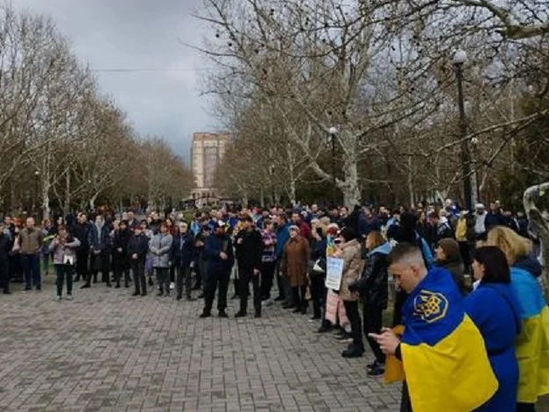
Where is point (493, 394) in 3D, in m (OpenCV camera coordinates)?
(1.23, 1.06, 3.60)

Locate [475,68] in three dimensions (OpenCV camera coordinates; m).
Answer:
(3.36, -2.30, 10.75)

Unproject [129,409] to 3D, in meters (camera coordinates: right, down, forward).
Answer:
(-1.52, 2.13, 6.77)

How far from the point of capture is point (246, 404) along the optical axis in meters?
6.82

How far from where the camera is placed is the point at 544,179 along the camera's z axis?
18.7 m

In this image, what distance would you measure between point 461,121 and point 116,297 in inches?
358

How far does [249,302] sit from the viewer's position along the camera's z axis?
571 inches

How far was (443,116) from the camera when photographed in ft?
76.1

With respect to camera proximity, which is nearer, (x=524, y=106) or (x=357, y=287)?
(x=357, y=287)

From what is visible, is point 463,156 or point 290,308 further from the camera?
point 290,308

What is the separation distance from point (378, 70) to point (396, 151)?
11765 mm

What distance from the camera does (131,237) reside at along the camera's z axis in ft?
53.6

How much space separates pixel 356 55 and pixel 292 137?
7982 millimetres

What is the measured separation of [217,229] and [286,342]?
341 centimetres

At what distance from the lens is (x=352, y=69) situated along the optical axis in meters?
20.3

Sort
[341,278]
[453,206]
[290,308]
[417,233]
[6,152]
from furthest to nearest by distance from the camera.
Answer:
[6,152], [453,206], [290,308], [341,278], [417,233]

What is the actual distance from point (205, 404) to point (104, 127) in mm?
38681

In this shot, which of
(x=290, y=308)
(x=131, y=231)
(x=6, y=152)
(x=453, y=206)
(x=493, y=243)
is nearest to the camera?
(x=493, y=243)

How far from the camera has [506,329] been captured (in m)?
3.87

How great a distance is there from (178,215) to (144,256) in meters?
4.24

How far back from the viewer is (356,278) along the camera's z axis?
9.17 meters

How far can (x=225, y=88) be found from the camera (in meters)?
29.2

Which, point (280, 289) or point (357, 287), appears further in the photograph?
point (280, 289)
